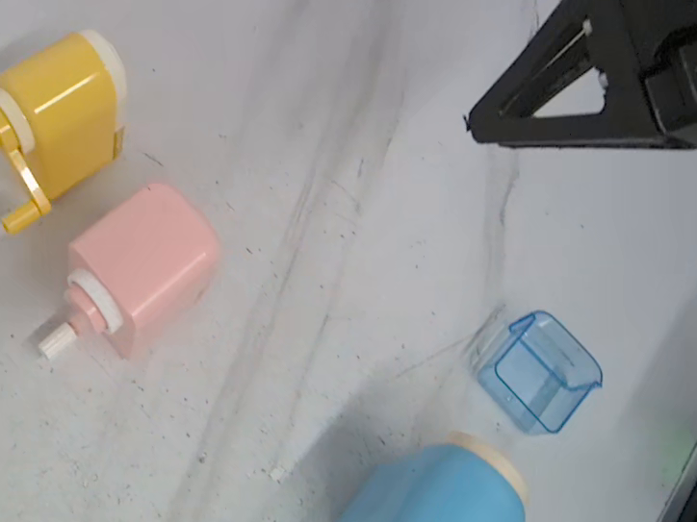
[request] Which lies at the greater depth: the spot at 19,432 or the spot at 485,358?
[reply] I think the spot at 485,358.
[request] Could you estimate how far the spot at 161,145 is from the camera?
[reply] 16.1 inches.
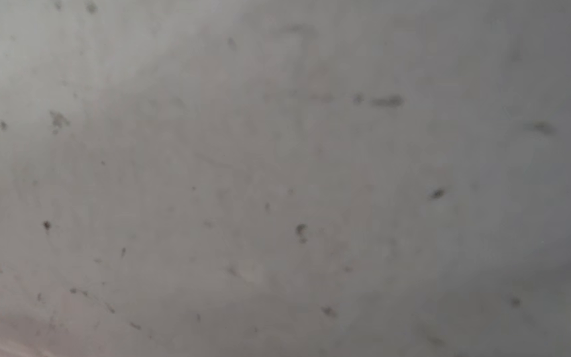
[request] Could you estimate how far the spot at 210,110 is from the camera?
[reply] 2.7 inches.
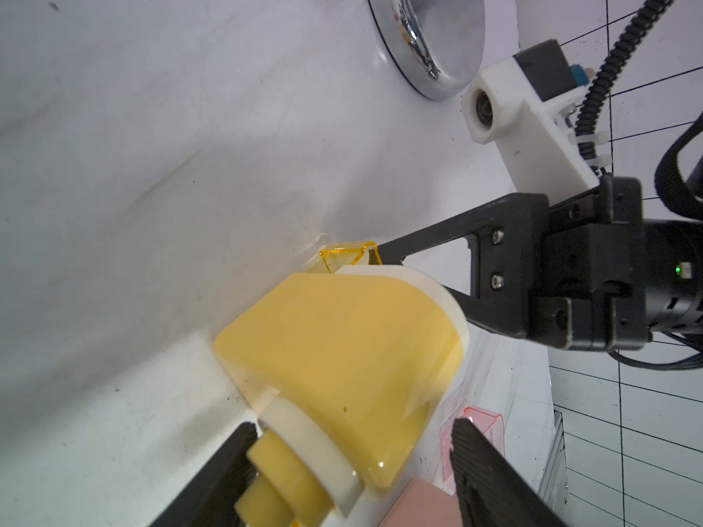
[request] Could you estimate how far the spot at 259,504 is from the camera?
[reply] 2.6 inches.
